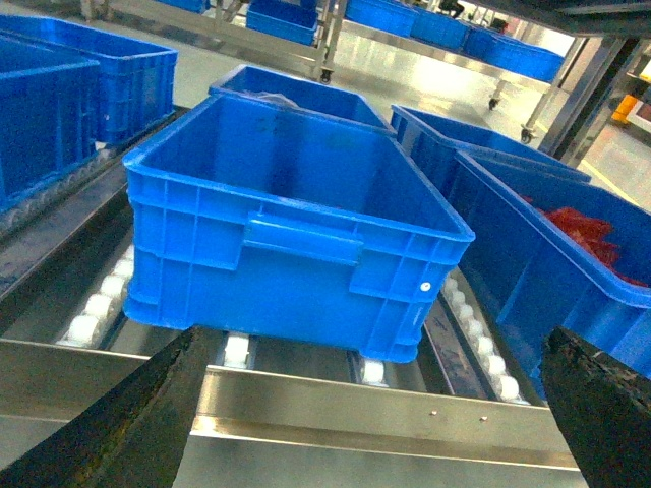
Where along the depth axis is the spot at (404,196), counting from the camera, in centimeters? 58.5 cm.
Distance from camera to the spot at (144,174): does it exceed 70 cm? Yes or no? No.
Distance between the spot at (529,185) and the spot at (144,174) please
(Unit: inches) 29.3 in.
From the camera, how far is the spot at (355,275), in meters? 0.377 m.
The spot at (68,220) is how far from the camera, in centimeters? 50.3 cm.
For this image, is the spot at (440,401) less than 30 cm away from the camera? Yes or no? No.
